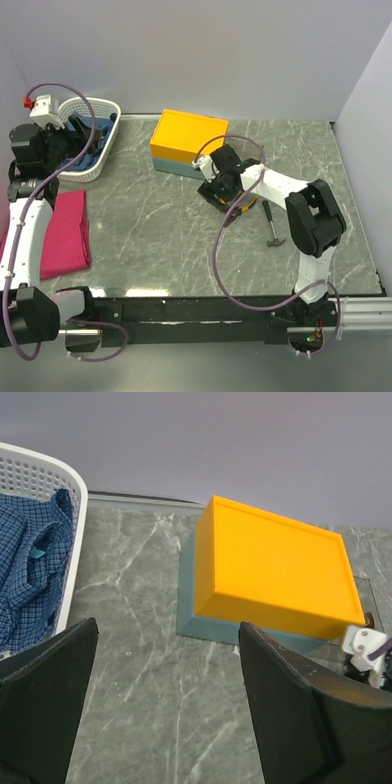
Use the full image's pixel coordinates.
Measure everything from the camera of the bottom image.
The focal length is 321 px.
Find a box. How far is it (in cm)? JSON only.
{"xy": [271, 567], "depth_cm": 43.3}
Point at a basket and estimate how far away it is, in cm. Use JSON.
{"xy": [77, 486], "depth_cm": 47.2}
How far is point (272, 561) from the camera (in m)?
0.440
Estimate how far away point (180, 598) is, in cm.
51.6
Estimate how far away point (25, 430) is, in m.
0.468
